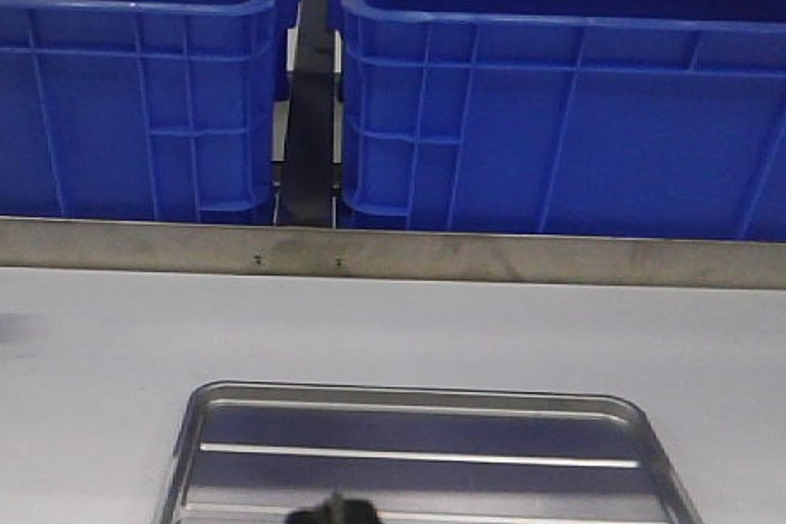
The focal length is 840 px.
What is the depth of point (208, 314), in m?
0.545
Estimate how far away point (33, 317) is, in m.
0.534
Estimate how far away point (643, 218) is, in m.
0.577
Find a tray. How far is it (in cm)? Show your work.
Position in the image: (518, 499)
Edge pixels: (168, 484), (693, 506)
Size in the image = √((693 − 168)² + (506 − 484)²) = 525 px
True size ≈ 23.8 cm
Distance = focal length × true size ÷ size in the image = 840 × 23.8 ÷ 525 = 38.1 cm
